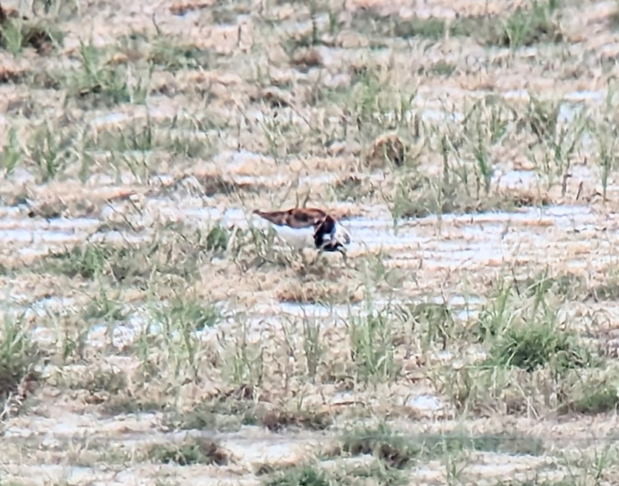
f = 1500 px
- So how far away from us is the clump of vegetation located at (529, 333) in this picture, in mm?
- 2782 mm
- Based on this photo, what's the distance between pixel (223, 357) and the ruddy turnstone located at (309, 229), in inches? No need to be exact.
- 11 in
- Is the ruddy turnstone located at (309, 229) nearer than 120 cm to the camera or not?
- No
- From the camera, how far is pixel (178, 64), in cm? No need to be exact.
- 291 cm
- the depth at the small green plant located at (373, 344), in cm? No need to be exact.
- 279 cm
